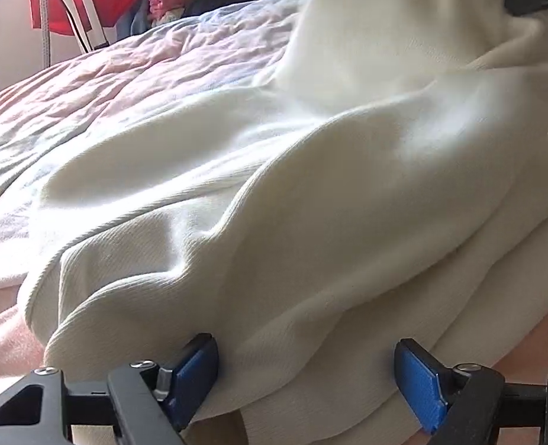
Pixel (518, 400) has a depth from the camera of 0.081m.
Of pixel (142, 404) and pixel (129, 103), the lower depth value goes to pixel (142, 404).
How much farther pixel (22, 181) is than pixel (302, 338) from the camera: 0.214m.
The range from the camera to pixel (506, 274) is 0.163m.
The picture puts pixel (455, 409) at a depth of 0.077m.
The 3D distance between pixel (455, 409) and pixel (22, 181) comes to 0.385m.
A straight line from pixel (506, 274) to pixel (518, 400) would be 0.094m long.
